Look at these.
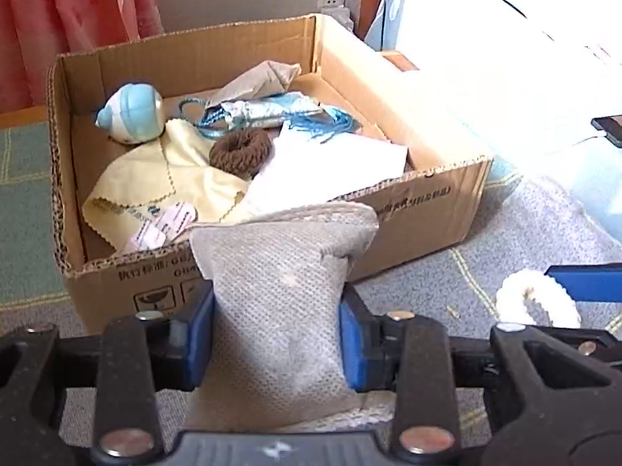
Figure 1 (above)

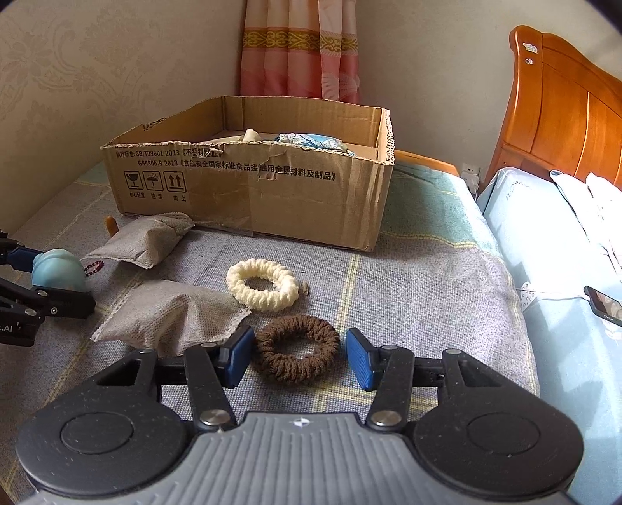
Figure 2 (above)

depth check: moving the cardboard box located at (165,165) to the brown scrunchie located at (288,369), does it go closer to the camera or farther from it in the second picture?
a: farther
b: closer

b

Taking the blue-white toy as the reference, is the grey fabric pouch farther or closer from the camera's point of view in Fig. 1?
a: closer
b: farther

a

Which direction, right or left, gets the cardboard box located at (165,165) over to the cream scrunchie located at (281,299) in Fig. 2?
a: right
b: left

a

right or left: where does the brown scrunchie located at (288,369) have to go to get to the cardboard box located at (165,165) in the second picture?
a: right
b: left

b

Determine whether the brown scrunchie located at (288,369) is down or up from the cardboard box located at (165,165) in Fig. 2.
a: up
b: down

b

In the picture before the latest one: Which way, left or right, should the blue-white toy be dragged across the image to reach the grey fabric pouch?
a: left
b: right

b

